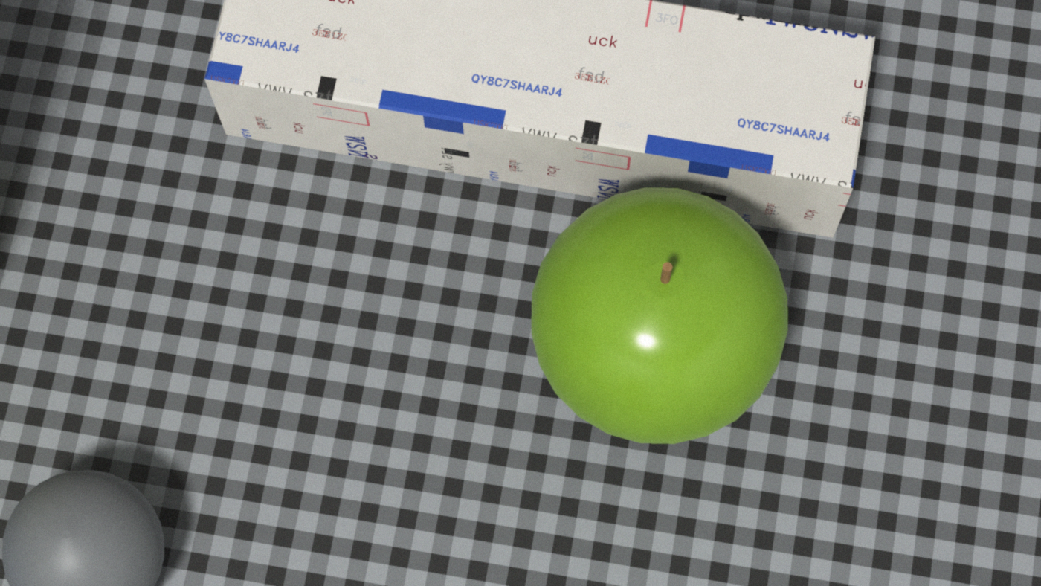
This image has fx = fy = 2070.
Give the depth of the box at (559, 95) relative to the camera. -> 572 millimetres
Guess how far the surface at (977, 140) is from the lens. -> 613 millimetres
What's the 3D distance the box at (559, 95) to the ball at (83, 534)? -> 174 millimetres
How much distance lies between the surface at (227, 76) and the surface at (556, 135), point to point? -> 93 millimetres
